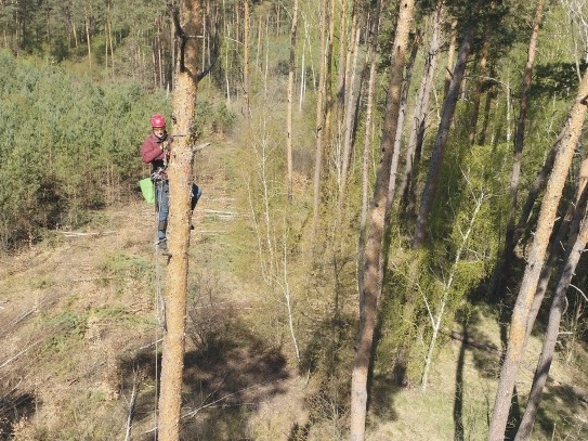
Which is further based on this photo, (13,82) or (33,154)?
(13,82)

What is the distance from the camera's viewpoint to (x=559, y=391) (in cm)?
1448

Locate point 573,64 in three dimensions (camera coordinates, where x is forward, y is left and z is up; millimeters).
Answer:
(11596, -5960, 3375)

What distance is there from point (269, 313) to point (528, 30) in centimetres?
993

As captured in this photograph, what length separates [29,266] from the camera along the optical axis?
16.7 m

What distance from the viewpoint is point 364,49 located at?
30.0m

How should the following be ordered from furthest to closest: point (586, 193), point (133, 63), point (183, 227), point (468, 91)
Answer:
point (133, 63), point (468, 91), point (586, 193), point (183, 227)

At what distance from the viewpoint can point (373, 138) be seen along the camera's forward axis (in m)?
22.6

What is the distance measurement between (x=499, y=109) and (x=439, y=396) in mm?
12429

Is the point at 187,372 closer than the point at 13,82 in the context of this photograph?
Yes

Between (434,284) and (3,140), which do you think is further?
(3,140)

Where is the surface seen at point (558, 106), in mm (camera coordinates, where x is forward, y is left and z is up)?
(19653, -9517, 4173)

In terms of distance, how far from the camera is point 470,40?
9981 millimetres

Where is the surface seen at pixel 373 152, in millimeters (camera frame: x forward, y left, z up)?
(21229, -3130, 2776)

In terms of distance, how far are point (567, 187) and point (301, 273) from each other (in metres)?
11.2

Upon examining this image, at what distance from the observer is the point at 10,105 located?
26.2 metres

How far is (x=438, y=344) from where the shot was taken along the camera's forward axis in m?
15.2

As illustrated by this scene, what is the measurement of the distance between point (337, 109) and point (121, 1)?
34879 mm

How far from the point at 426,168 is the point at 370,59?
6.51 metres

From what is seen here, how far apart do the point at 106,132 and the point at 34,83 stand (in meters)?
18.6

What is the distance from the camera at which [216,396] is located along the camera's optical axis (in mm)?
12077

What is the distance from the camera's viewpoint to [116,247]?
59.6 feet

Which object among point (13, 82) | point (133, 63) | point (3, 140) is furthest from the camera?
point (133, 63)
